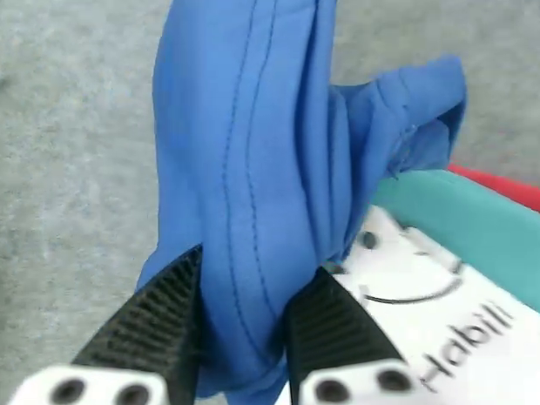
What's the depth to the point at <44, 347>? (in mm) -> Its depth is about 264 millimeters.
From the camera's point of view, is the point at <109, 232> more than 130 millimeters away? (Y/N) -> Y
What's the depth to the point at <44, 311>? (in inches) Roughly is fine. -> It's roughly 10 inches from the lens.
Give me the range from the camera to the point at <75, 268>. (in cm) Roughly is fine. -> I'd say 26 centimeters.
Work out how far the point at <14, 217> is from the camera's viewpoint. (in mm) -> That's 260 millimeters.
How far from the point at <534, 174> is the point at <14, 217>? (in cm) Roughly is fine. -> About 35 centimeters apart.
